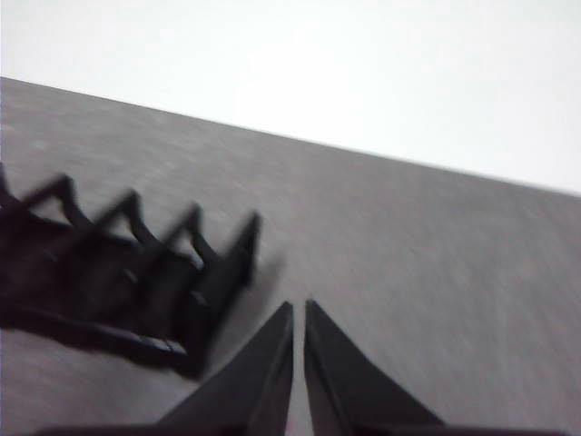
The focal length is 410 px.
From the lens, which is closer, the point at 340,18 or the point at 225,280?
the point at 225,280

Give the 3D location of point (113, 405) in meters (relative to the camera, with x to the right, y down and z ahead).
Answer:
(-0.119, 0.122, 0.265)

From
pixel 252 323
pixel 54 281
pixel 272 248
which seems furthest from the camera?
pixel 272 248

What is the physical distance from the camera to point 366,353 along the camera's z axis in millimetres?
331

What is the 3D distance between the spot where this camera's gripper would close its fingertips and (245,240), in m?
0.207

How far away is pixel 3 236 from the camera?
13.22 inches

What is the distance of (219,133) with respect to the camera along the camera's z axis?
27.55 inches

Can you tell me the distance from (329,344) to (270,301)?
0.281 meters

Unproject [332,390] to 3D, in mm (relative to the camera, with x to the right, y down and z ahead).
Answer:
(7, 32, 77)

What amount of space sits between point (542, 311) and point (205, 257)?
0.333 m

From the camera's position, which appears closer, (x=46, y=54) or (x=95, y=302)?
(x=95, y=302)

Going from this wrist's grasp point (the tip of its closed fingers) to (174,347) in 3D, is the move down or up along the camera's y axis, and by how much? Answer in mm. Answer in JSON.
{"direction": "down", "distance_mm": 61}

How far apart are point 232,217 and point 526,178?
50.5 cm

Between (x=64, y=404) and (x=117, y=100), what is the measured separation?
639 millimetres

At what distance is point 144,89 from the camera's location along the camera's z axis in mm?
748

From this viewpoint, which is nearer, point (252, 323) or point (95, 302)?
point (95, 302)

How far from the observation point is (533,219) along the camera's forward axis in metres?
0.583

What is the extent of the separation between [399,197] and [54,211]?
43.2 centimetres

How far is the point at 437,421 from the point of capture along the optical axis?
0.220ft

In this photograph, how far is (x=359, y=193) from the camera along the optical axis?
0.577 meters

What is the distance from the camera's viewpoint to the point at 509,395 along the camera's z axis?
31.6 centimetres

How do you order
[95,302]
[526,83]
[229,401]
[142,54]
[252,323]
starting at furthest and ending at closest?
[142,54]
[526,83]
[252,323]
[95,302]
[229,401]

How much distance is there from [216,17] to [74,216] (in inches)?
17.28

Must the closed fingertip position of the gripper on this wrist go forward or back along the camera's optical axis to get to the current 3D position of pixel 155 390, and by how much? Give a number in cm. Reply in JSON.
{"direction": "forward", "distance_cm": 15.6}

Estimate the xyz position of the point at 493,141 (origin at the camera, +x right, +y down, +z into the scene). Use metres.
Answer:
(0.318, -0.123, 0.668)

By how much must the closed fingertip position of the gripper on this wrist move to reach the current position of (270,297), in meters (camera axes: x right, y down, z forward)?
(-0.026, 0.044, 0.248)

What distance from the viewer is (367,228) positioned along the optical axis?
49.9cm
